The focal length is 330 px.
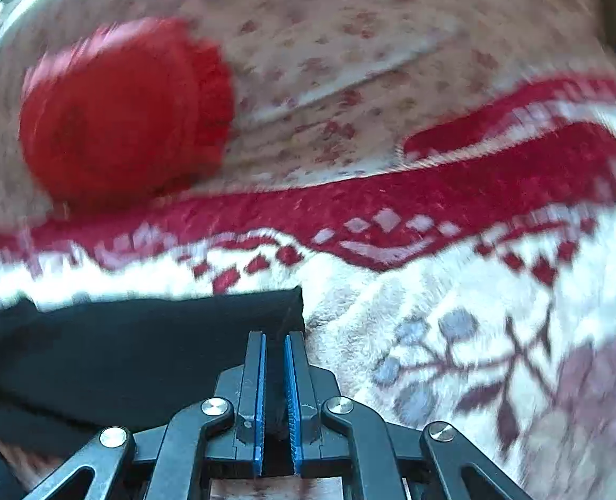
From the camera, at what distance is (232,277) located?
0.880 ft

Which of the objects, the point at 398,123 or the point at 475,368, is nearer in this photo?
the point at 475,368

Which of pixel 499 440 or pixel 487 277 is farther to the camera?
pixel 487 277

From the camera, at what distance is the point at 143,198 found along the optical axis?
0.46m

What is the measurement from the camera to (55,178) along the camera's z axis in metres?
0.42

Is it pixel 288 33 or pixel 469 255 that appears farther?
pixel 288 33

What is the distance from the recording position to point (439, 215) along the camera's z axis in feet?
0.92

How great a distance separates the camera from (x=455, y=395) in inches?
6.58

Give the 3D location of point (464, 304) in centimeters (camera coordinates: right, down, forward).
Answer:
(10.9, 3.6, 20.7)

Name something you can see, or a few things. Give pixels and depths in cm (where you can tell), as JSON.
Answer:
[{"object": "floral pillow", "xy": [372, 16], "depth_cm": 41.4}, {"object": "pants", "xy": [118, 350]}, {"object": "round red cushion", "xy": [122, 116], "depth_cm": 37.7}]

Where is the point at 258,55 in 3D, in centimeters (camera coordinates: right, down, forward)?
(-6.7, -30.2, 43.9)

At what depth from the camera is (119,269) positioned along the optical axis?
0.30 meters

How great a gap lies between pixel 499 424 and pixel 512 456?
0.02 meters

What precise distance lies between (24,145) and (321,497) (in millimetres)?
663

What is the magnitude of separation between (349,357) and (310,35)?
463 millimetres

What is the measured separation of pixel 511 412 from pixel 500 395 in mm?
14

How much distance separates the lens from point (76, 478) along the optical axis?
0.04 m

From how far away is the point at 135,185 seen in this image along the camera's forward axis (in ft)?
1.44
